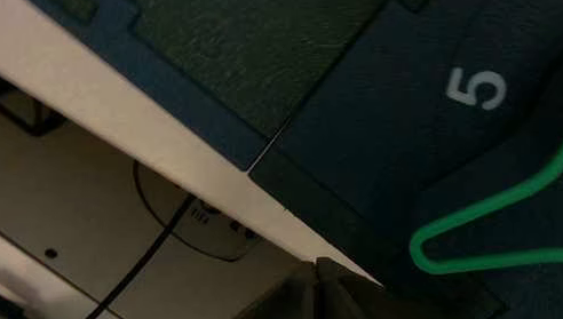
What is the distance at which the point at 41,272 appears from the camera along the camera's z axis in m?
0.382

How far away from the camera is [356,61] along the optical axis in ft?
0.312

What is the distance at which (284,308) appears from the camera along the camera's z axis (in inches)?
3.88

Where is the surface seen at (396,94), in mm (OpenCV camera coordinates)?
(22, -13, 95)

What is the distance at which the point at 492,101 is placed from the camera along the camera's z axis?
90mm

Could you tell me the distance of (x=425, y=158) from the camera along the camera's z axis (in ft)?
0.322

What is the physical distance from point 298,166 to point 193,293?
369 millimetres

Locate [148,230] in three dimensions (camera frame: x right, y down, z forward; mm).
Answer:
(-129, 69, 470)

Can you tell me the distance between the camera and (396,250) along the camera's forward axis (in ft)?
0.353

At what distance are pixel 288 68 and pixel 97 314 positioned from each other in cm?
31.9

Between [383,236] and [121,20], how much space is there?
7.3 cm

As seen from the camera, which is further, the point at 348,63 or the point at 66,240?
the point at 66,240

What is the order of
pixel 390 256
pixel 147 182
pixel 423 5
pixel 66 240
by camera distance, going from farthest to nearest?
pixel 147 182 > pixel 66 240 > pixel 390 256 > pixel 423 5

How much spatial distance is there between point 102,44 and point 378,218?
2.82 inches

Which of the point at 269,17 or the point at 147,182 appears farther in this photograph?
the point at 147,182

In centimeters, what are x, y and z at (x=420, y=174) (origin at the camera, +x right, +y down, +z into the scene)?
(2.9, 0.3, 10.0)

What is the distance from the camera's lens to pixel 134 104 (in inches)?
8.39

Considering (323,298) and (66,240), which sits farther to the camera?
(66,240)

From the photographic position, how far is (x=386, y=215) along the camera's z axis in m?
0.105

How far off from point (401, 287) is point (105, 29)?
0.088 m

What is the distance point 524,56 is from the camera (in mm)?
86

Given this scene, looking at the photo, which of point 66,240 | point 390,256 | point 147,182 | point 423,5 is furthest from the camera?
point 147,182

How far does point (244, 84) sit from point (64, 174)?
416 mm
